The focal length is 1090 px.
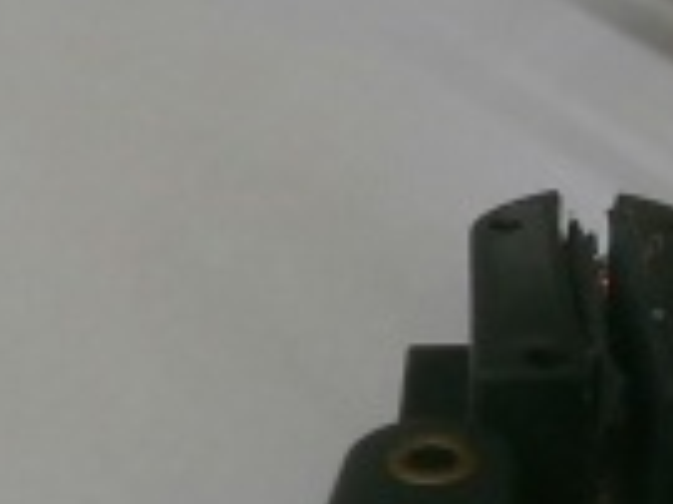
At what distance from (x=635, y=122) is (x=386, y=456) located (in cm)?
19.2

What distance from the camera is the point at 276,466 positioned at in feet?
0.701

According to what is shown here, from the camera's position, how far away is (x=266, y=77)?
0.271 m

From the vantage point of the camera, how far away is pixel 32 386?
0.759ft

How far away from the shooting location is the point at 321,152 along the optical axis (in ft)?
0.839

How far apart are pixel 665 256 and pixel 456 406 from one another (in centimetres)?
2.2

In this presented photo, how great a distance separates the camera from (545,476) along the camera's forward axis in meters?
0.079

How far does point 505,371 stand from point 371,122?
0.185 m

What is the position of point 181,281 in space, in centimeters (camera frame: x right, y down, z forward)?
(-3.2, 0.6, 24.1)

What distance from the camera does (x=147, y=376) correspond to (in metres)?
0.229

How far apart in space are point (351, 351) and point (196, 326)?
0.034 metres

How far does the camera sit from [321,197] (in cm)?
24.8

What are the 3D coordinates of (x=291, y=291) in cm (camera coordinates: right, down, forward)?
(-0.9, 0.8, 23.5)

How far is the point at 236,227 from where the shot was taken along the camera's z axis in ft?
0.809

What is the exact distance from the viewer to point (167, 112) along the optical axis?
0.268 meters

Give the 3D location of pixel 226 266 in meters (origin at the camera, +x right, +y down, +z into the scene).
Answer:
(-0.023, 0.003, 0.241)
